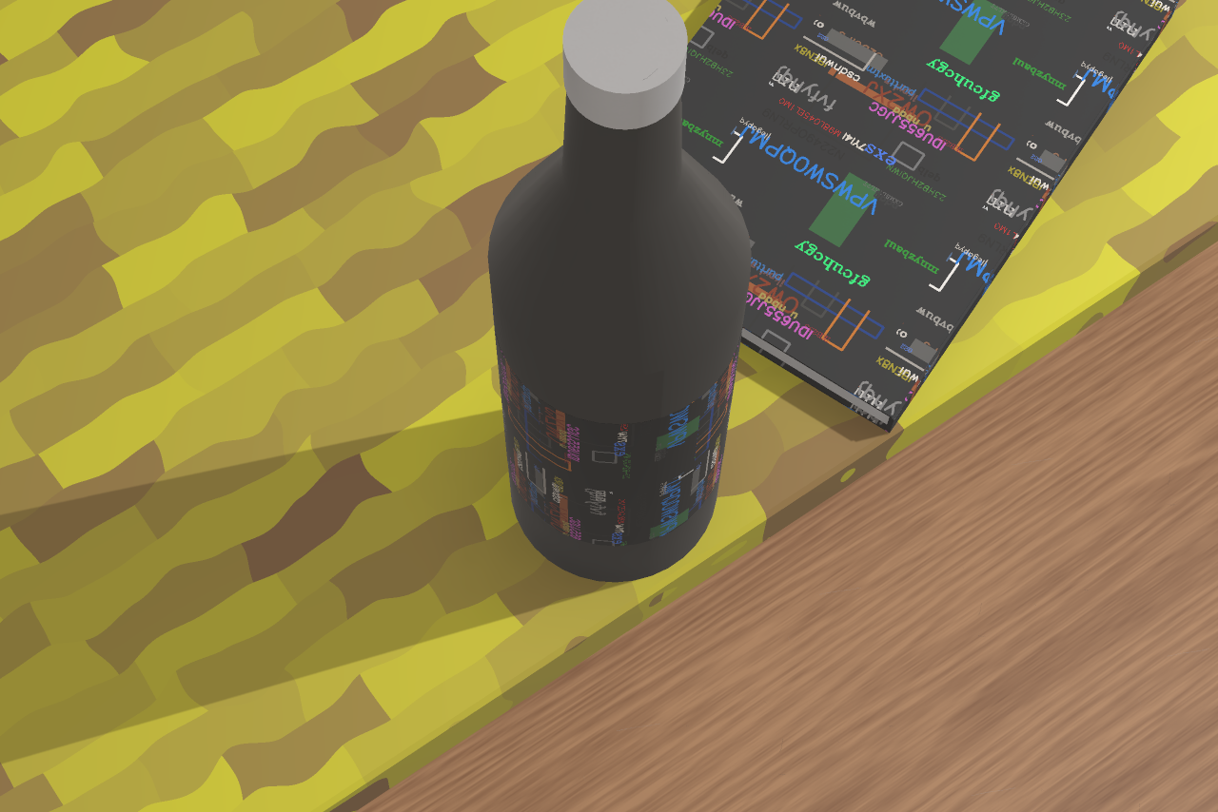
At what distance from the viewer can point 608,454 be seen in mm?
674

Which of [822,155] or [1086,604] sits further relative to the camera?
[1086,604]

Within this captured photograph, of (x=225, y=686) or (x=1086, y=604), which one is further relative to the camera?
(x=1086, y=604)

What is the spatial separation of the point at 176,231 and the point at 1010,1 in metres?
0.339

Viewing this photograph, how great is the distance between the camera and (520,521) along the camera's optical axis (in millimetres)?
791

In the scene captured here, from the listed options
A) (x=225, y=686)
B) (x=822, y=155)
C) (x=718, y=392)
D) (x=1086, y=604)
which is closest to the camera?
(x=718, y=392)

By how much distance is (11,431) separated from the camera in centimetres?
81.1

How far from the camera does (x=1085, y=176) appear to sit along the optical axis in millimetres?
856

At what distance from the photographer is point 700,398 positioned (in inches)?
25.86

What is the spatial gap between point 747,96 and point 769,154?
27 millimetres

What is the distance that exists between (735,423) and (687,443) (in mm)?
132

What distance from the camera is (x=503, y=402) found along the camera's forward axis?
70.5cm

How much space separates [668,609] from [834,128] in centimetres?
90.2

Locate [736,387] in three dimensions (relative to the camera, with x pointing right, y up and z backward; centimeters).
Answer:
(4.8, 0.7, -82.0)

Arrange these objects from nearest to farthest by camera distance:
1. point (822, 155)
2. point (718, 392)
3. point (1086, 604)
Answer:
point (718, 392) < point (822, 155) < point (1086, 604)

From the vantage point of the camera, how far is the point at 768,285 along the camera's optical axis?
0.821 m

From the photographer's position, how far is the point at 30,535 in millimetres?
795

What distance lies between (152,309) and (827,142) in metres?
0.265

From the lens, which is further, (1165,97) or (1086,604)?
(1086,604)

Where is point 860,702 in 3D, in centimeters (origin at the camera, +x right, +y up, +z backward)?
(19.2, -22.7, -168.0)

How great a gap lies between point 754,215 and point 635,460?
0.182m

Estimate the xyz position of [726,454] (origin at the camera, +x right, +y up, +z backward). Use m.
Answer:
(0.043, -0.018, -0.810)

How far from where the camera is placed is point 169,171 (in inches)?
33.61
